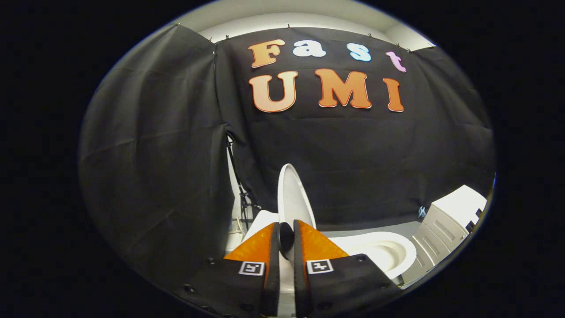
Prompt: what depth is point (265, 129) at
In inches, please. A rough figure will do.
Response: ~40 in

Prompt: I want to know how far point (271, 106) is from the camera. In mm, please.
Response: ~920 mm

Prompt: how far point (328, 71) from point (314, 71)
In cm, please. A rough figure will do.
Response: ~10 cm

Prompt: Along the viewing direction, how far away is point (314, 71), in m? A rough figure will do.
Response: ~0.79 m

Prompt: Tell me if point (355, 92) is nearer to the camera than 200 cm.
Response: Yes

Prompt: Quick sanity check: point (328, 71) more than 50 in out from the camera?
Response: No

